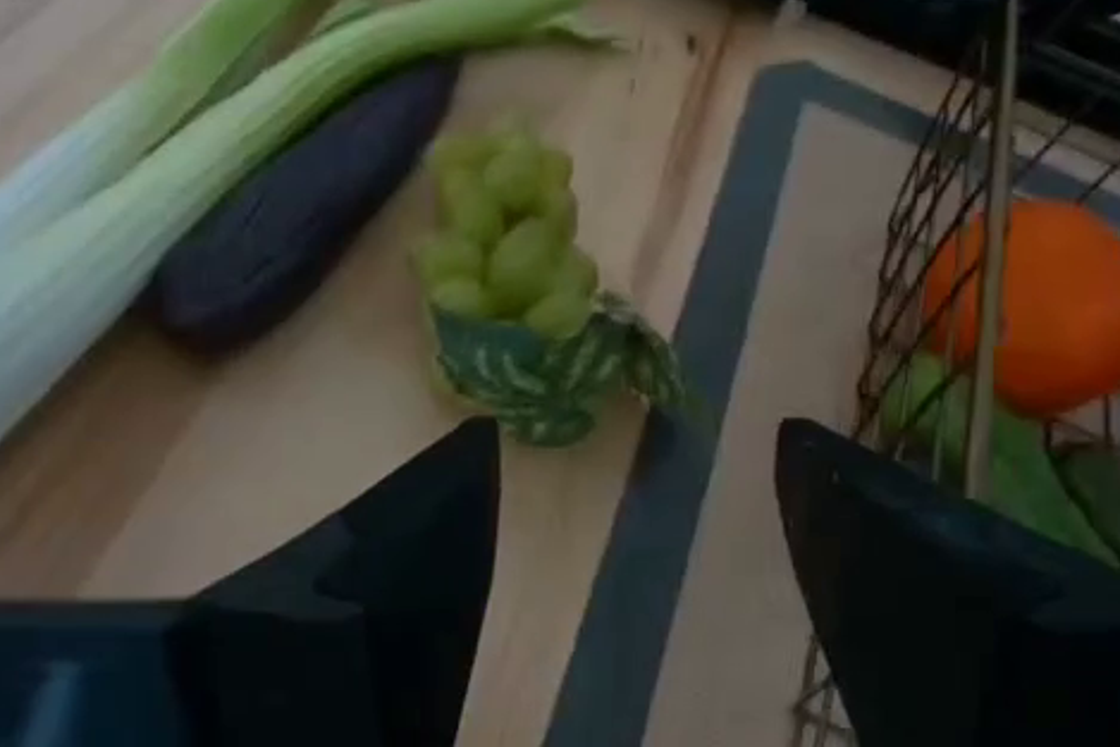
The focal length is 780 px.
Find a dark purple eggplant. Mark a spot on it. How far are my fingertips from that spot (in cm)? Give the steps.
Where the fingertips would meet: pixel (650, 460), depth: about 11.0 cm
Dark purple eggplant: pixel (247, 266), depth: about 23.2 cm
Ahead = object depth - fingertip depth = 23.2 - 11.0 = 12.2 cm
Right of the fingertips: about -11.0 cm
Down from the fingertips: about -3.7 cm
Distance = sqrt(ahead^2 + right^2 + down^2) = sqrt(12.2^2 + (-11.0)^2 + (-3.7)^2) = 16.8 cm
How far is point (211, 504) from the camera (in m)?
0.22
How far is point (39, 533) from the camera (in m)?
0.21
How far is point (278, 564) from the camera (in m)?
0.07
